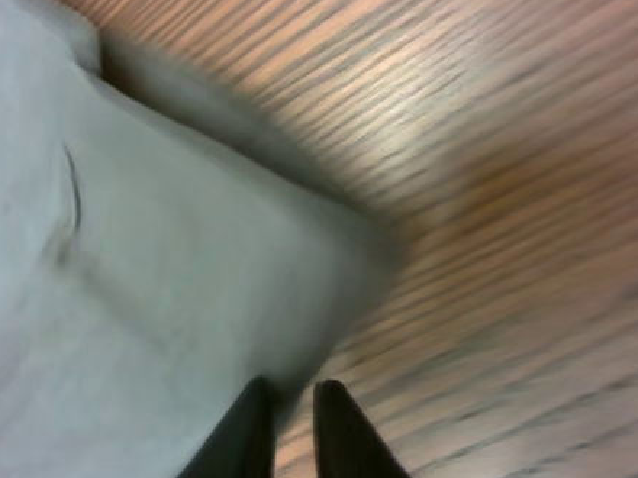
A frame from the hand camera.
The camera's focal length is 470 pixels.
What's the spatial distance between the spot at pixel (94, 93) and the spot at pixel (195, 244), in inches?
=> 2.4 in
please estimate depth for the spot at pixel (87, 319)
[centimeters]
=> 16.7 cm
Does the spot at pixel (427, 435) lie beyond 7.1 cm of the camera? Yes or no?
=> yes
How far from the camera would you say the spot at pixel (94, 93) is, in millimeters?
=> 152 mm
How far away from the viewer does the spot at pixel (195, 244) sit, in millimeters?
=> 149 mm
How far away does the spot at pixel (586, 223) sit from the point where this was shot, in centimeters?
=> 11.8 cm
